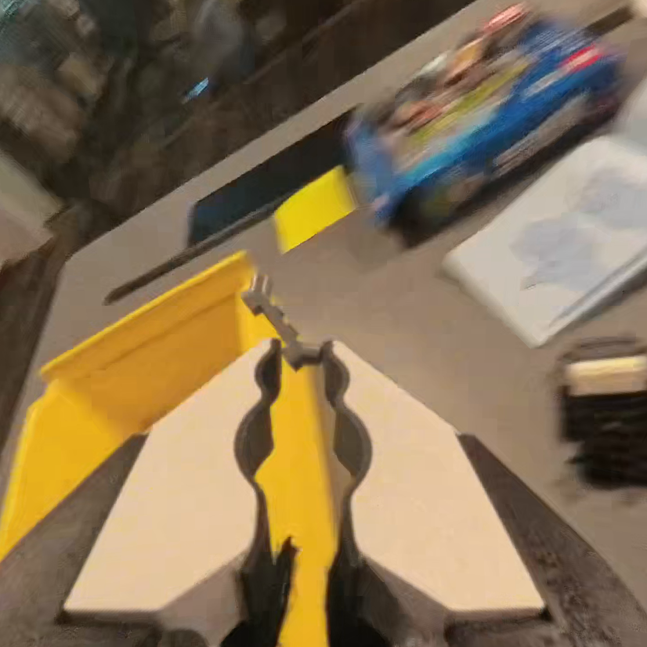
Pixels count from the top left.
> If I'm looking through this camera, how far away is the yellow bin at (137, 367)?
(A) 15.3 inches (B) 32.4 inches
(A) 15.3 inches
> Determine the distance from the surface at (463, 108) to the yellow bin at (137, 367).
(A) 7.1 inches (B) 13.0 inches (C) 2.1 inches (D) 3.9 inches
(B) 13.0 inches
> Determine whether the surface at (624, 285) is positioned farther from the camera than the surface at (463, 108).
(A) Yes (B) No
(B) No
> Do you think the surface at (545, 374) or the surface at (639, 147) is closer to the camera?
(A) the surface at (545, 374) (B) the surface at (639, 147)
(A) the surface at (545, 374)
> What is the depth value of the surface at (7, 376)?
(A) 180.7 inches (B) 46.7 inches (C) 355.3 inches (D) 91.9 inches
(D) 91.9 inches
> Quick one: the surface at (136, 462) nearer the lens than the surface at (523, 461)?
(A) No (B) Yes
(B) Yes
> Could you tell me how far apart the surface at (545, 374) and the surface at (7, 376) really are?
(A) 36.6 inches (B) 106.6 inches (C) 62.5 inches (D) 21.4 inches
(B) 106.6 inches
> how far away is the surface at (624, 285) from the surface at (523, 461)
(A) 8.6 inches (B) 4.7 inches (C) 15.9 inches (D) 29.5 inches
(B) 4.7 inches
